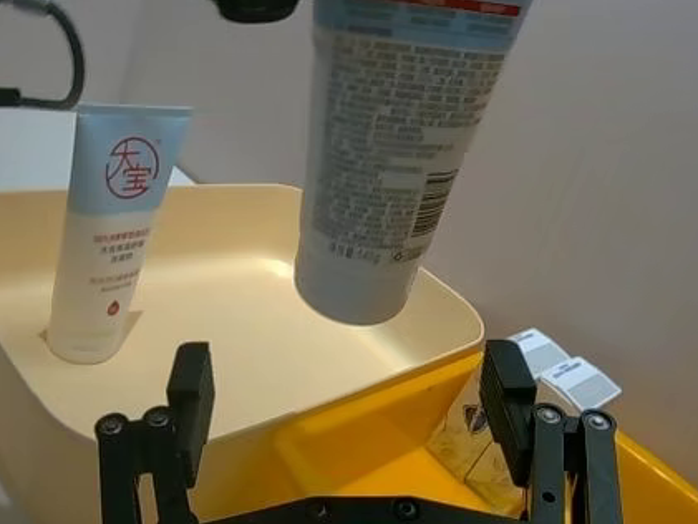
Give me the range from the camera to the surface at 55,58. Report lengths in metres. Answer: Approximately 0.770 m.
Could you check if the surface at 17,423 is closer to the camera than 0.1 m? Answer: No.
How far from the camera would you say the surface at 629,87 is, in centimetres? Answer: 43.5 cm, roughly.
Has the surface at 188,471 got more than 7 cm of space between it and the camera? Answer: Yes.
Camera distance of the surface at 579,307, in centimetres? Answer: Depth: 47.6 cm.
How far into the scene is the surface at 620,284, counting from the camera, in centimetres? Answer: The depth is 45.5 cm.
